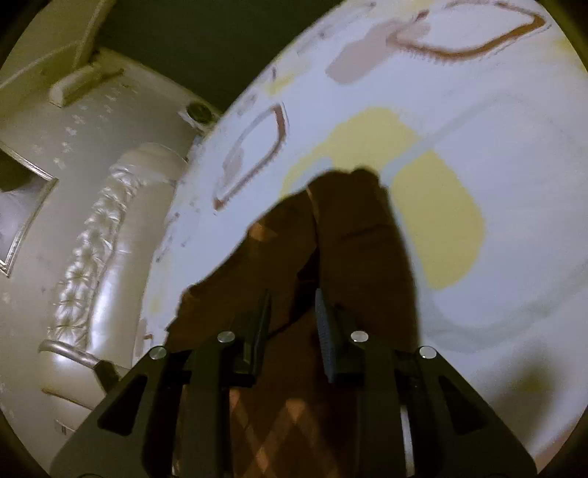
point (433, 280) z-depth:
11.3 cm.
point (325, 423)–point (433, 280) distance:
11.7 cm.
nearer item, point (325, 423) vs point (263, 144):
Point (325, 423).
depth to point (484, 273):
8.9 cm.
